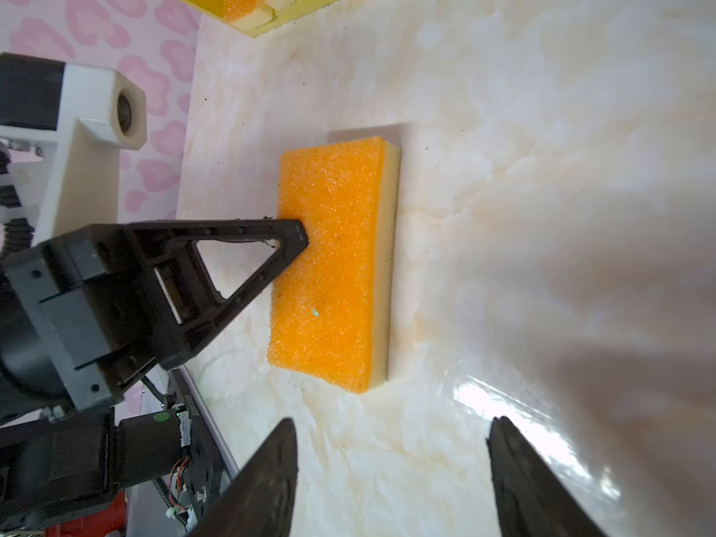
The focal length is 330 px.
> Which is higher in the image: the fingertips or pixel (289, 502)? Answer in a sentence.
The fingertips are higher in the image.
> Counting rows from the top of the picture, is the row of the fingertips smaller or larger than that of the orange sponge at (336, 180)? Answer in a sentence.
The row number is larger for the fingertips.
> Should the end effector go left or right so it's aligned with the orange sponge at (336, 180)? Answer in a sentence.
Pretty sure it's left.
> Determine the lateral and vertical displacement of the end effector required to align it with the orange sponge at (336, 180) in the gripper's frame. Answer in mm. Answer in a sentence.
You'd move 27 mm left and 37 mm up.
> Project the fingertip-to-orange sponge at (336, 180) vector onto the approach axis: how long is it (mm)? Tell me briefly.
Approx. 111 mm.
